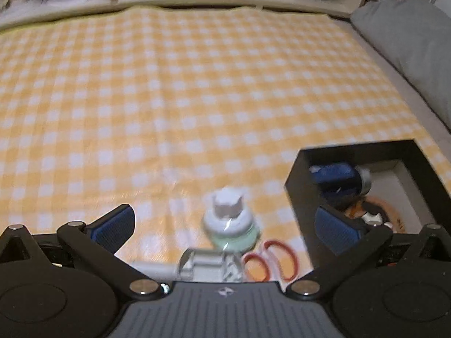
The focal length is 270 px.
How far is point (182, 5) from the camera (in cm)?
58.8
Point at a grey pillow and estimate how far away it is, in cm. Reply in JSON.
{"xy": [422, 50], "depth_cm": 50.5}
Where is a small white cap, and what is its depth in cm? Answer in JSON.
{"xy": [228, 205], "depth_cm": 25.6}
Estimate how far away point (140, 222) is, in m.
0.27
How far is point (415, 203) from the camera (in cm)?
31.1
